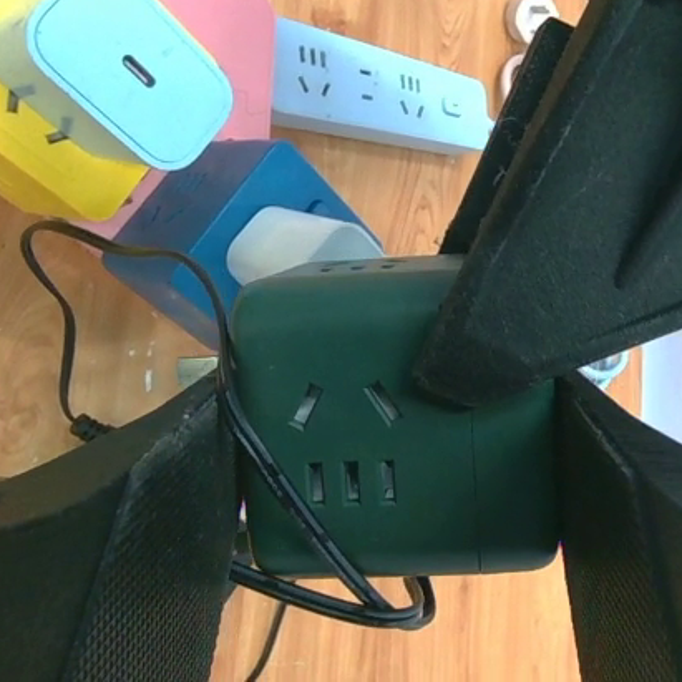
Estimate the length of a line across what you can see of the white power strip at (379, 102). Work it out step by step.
Physical span ~ 4.7 cm
Endpoints: (373, 140), (388, 52)
Span in pixels = sqrt((388 - 373)**2 + (140 - 52)**2) = 89 px
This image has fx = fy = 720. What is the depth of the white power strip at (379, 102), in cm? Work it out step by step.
Distance = focal length * physical span / span in pixels = 720 * 4.7 / 89 = 38.0 cm
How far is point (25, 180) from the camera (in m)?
0.179
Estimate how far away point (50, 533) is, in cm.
6.8
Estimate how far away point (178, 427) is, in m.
0.103
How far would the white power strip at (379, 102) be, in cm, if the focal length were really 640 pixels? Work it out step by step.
Distance = focal length * physical span / span in pixels = 640 * 4.7 / 89 = 33.8 cm
